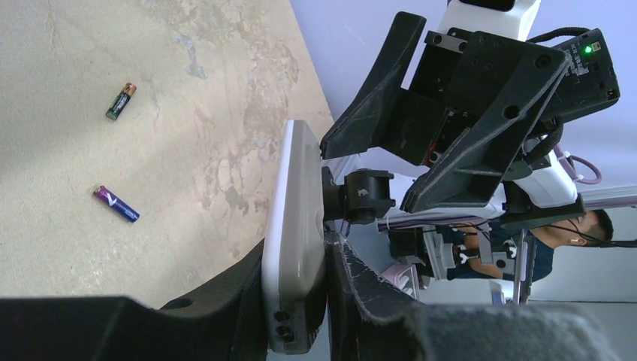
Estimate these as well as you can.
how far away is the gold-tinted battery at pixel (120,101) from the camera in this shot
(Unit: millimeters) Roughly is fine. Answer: The distance from the camera to the gold-tinted battery at pixel (120,101) is 309mm.
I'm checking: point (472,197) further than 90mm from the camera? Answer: Yes.
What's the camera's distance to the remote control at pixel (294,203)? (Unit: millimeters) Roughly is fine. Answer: From the look of it, the remote control at pixel (294,203) is 132mm from the camera.
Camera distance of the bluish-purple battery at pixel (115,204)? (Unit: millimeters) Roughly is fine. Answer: The camera is separated from the bluish-purple battery at pixel (115,204) by 290mm.
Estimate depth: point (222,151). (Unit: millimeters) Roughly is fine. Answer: The distance from the camera to point (222,151) is 433mm.
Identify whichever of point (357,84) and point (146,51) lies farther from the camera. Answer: For point (357,84) versus point (146,51), the deeper object is point (357,84).
